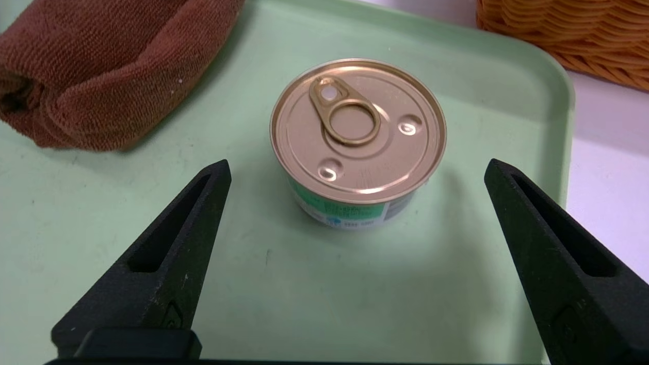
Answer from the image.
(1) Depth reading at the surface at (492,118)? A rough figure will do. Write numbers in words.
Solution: seven inches
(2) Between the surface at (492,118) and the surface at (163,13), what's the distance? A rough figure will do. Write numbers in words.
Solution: six inches
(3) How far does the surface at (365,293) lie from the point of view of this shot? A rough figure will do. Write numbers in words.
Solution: five inches
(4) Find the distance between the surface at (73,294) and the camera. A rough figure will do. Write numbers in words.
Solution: five inches
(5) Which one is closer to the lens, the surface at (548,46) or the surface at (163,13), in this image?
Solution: the surface at (163,13)
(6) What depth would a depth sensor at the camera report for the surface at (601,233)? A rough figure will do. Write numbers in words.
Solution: six inches
